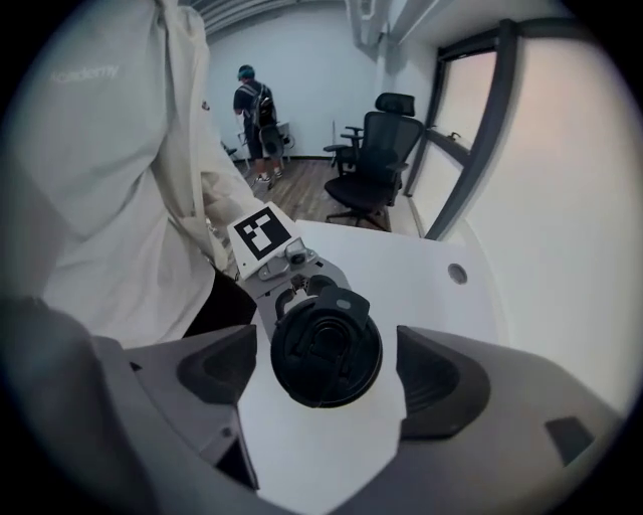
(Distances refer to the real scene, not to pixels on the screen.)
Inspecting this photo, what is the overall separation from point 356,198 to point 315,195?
95.9 centimetres

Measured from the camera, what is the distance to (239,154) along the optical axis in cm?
265.2

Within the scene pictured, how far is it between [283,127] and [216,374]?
10.164 feet

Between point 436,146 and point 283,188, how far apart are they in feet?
6.291

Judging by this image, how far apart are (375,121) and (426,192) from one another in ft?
2.851

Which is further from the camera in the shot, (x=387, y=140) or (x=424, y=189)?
(x=424, y=189)

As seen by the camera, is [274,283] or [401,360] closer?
[401,360]

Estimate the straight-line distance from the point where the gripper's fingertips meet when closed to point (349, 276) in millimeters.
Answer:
257

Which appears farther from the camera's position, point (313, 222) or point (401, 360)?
point (313, 222)

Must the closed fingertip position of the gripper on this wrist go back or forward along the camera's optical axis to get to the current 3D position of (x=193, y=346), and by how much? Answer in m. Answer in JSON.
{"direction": "back", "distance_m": 0.062}

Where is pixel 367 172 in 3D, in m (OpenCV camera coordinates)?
(0.377, -0.685, 1.181)

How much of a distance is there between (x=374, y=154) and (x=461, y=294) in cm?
117.1

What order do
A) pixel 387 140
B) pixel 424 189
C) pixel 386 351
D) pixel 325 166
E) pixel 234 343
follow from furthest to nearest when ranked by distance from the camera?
pixel 325 166, pixel 424 189, pixel 387 140, pixel 386 351, pixel 234 343

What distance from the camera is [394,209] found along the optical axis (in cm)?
162.9

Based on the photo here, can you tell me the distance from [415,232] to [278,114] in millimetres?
2756

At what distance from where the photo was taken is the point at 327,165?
97.58 inches

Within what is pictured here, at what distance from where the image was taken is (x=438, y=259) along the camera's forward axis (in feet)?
1.227

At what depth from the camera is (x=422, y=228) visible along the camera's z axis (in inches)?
54.05

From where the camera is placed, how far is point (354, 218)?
1.558 m

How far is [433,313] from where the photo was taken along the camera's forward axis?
286mm

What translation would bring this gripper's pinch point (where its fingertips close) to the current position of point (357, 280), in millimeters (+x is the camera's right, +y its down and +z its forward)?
(87, 12, 241)

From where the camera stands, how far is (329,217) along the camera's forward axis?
59.79 inches

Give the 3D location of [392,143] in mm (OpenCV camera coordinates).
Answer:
(517, -817, 930)

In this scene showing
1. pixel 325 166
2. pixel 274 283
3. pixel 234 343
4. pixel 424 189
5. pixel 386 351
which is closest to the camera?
pixel 234 343

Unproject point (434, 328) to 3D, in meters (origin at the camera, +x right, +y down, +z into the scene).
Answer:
(0.243, 0.165, 0.266)

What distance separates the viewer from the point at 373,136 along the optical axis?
98.1 centimetres

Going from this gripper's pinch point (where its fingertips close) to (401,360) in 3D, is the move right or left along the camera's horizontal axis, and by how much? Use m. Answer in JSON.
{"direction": "right", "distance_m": 0.054}
